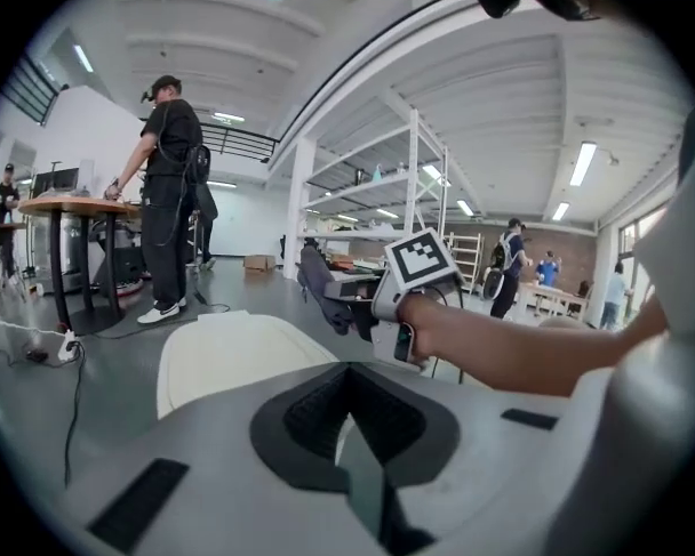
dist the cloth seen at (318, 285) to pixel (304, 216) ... 2.60 meters
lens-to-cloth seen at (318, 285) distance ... 0.28 meters
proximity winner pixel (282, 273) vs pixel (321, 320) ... pixel (321, 320)
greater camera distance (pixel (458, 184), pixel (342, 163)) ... pixel (458, 184)
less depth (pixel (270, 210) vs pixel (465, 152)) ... pixel (465, 152)
